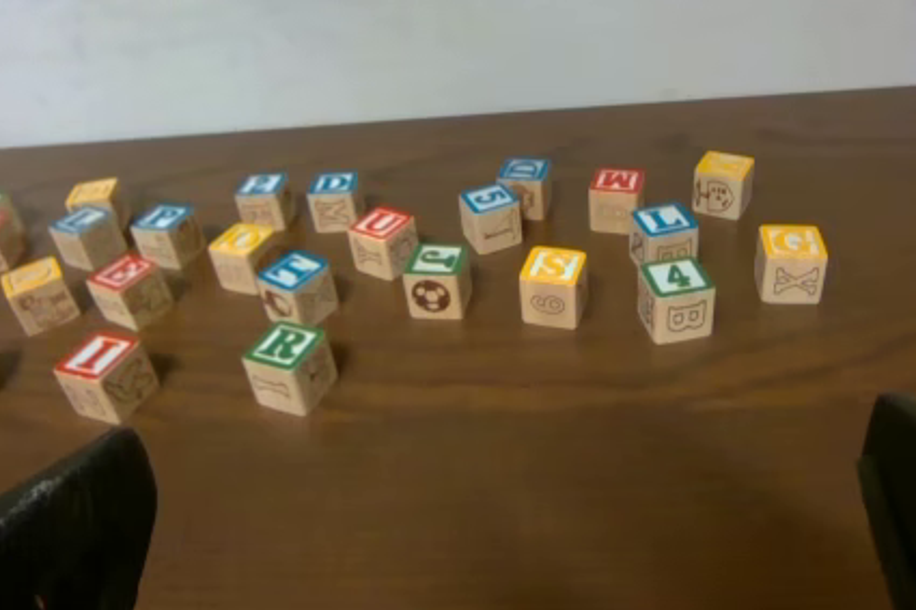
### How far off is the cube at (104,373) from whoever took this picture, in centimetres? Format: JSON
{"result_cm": 32.8}

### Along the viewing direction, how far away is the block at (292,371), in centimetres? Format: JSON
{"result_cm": 31.8}

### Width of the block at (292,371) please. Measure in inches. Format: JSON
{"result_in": 1.8}

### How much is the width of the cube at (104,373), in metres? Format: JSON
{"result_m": 0.044}

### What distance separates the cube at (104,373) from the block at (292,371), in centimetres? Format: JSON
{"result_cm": 9.2}

